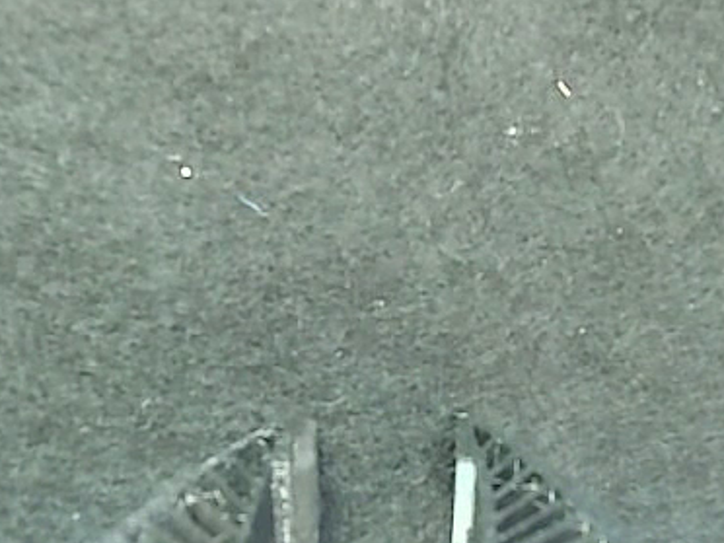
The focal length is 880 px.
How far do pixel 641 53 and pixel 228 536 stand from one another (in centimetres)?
9.1

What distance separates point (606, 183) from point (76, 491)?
0.297ft

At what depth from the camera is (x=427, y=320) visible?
0.133 m

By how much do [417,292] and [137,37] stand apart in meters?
0.054

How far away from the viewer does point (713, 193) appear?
137mm

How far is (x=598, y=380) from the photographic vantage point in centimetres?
13.6

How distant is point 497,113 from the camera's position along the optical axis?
0.132 metres

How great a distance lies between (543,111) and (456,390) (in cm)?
4.4

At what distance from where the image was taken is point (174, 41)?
12.6cm

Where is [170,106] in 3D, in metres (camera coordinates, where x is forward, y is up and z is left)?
(0.126, 0.023, 0.027)

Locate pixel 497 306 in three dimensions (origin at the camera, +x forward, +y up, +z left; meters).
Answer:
(0.134, -0.005, -0.020)

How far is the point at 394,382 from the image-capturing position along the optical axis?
0.133 m

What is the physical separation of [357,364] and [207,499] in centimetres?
3.1

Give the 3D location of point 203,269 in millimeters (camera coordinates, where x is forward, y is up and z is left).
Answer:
(128, 0, 23)

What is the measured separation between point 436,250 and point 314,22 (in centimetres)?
3.8

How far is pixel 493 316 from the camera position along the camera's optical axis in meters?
0.134

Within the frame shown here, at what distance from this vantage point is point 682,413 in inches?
5.43

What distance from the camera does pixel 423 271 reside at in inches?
5.21
